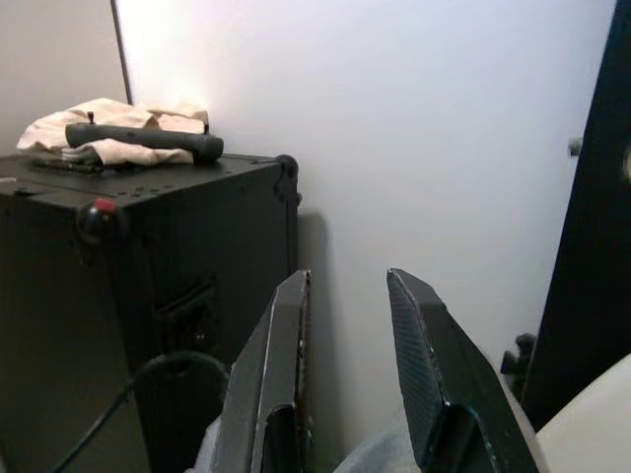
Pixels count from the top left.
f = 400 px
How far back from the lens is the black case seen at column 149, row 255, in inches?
16.4 in.
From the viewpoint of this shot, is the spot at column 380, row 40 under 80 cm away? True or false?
True.
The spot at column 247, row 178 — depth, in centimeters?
55.7 cm.
